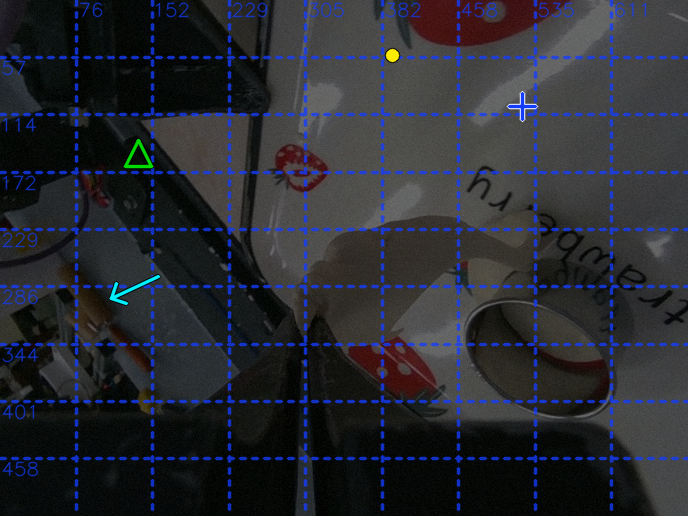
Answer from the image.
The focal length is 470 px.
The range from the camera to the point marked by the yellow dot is 20 cm.
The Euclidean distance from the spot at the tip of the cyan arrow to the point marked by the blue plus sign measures 64 cm.
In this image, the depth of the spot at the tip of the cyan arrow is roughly 66 cm.
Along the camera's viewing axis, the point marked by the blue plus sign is 18 cm out.
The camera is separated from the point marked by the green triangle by 41 cm.
